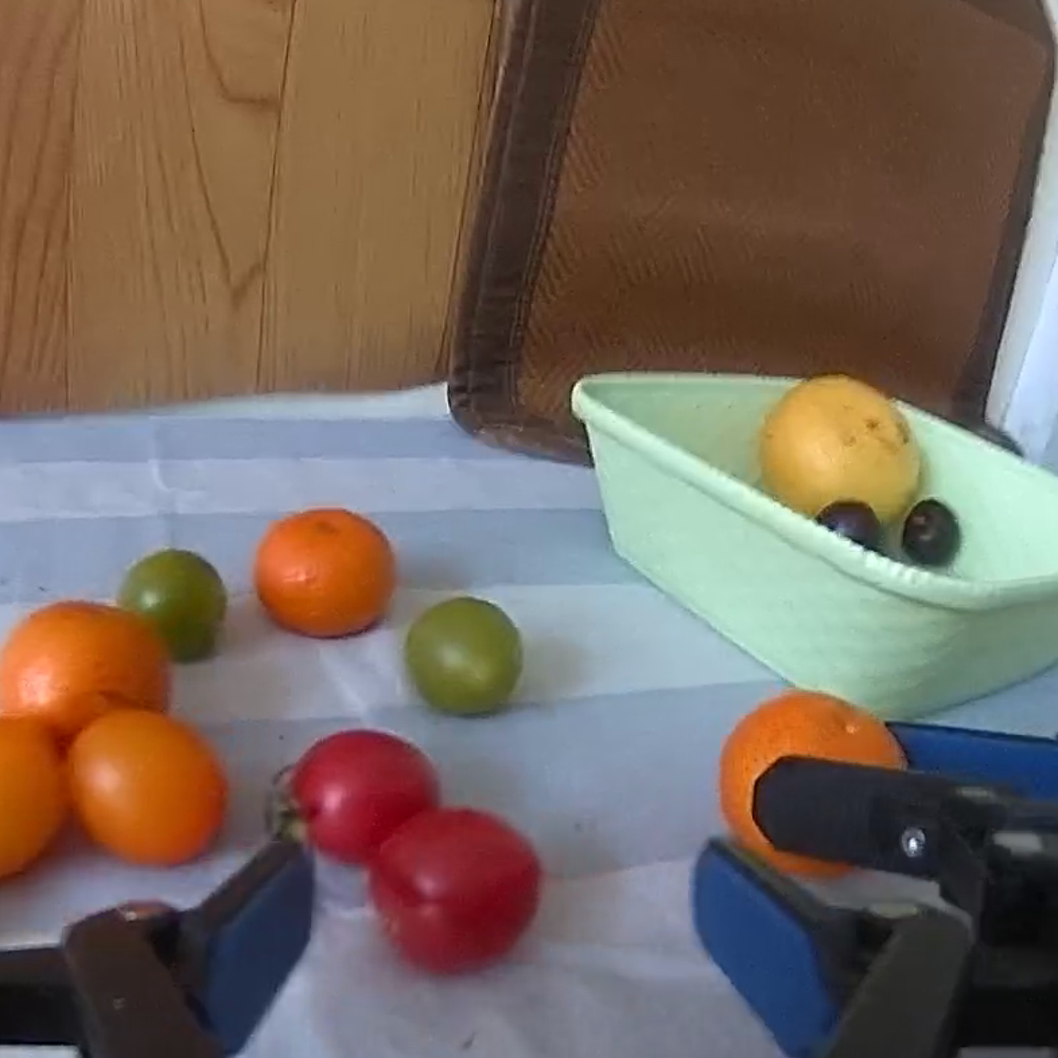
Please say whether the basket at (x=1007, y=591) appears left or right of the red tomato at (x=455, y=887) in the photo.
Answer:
right
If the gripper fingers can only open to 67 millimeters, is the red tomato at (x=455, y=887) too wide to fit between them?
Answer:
no
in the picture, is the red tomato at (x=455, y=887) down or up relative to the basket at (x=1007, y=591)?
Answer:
down
